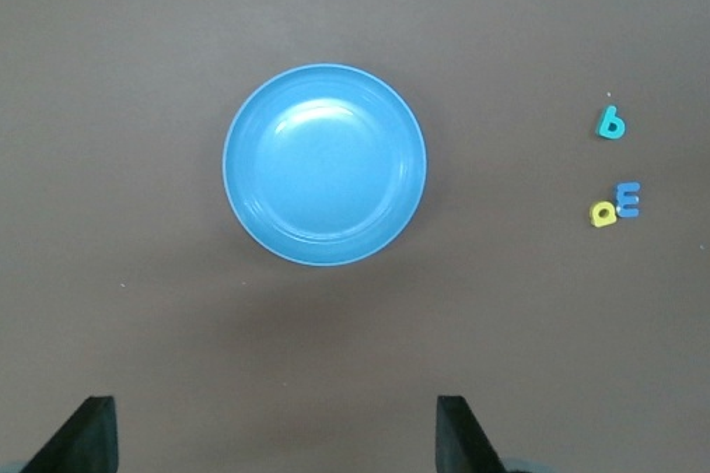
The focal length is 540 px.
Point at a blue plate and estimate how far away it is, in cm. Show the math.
Location: (325, 151)
Endpoints: (223, 165), (425, 165)
Apparent size = 425 - 223 = 202 px
Physical size ≈ 19.7 cm
Depth = focal length · physical size / apparent size = 540 · 19.7 / 202 = 52.7 cm
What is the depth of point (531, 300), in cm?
58.2
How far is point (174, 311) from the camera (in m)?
0.57
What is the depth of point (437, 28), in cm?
53.4
